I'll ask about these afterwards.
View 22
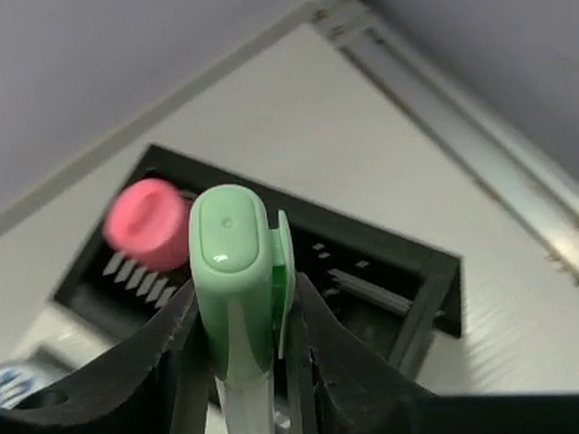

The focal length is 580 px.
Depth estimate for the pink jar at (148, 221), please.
11.4 in
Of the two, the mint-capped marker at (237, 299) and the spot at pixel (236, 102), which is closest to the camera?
the mint-capped marker at (237, 299)
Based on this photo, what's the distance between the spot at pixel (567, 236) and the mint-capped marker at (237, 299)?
13.5 in
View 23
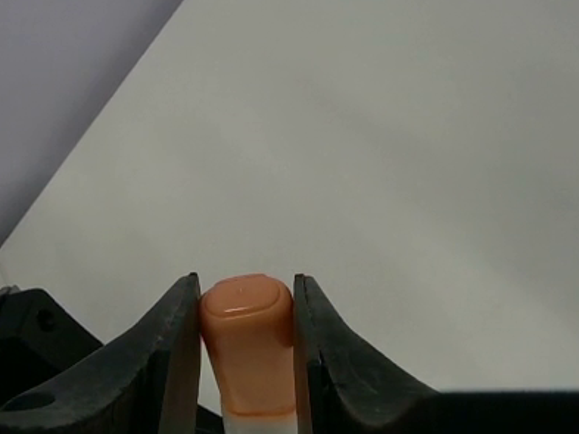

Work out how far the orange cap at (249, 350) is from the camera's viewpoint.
5.8 in
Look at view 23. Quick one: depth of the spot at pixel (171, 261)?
17.9 in
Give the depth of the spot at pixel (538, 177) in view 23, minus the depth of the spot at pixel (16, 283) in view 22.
-6.3 in
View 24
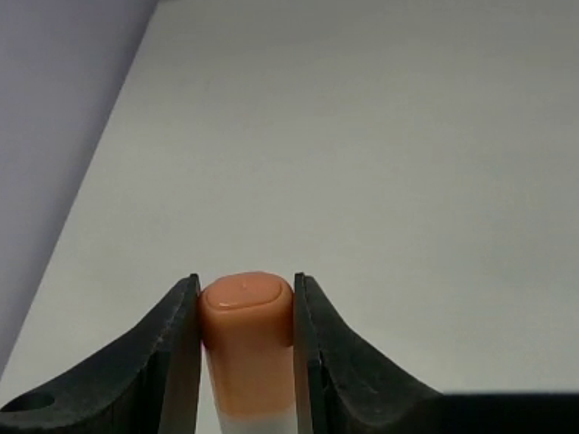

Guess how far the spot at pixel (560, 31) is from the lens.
15.3 in
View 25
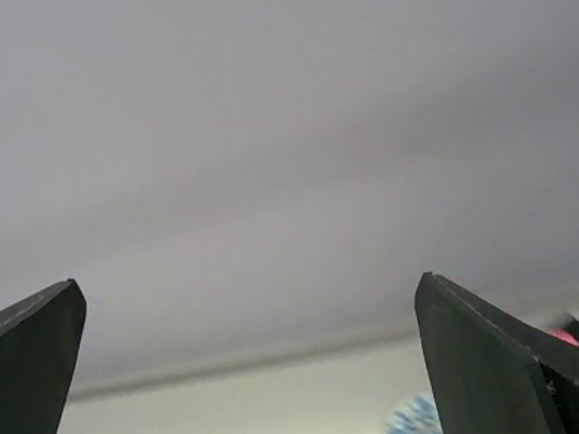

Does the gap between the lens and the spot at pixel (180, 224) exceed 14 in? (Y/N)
Y
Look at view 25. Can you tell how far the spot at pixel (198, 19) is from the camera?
22.9 in
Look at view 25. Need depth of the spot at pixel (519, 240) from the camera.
26.3 in
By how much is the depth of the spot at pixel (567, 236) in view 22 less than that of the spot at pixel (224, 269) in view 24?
4.6 in
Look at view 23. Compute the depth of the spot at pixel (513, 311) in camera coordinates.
12.3 in
